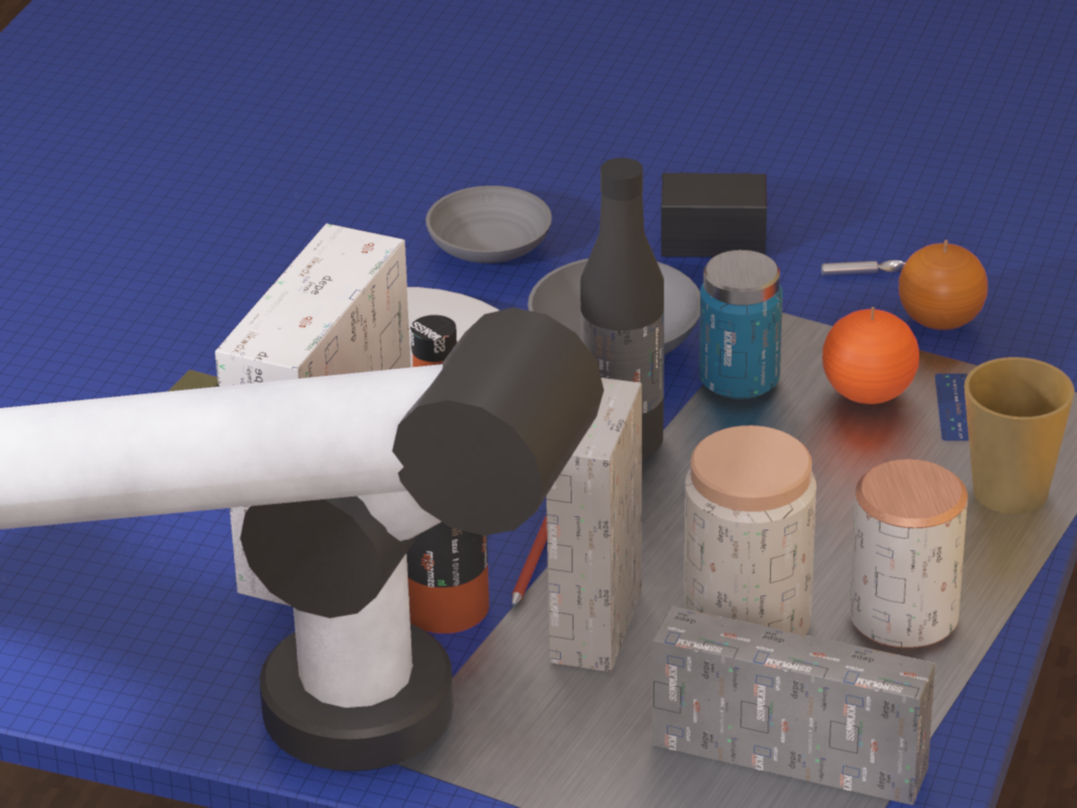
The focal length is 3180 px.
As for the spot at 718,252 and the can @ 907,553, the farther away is the spot at 718,252.
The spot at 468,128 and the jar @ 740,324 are 1.5 ft apart.
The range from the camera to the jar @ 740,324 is 7.7 ft.
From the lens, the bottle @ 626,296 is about 7.4 ft away.
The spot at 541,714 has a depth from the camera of 6.9 ft.
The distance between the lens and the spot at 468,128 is 8.9 ft.
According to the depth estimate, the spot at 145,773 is 6.8 ft from the camera.
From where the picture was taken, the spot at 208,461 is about 6.3 ft away.
